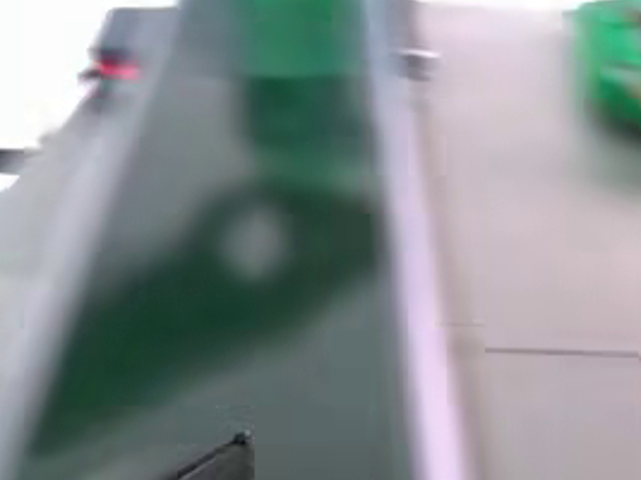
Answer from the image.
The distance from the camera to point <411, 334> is 23.1 centimeters.
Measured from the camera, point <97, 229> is 27.9 centimeters away.
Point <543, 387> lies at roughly 31.2 centimeters from the camera.
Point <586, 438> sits 29.0 centimeters from the camera.
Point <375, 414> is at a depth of 20.7 centimeters.
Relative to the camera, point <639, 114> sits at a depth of 44.6 centimeters.
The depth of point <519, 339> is 33.4 centimeters.
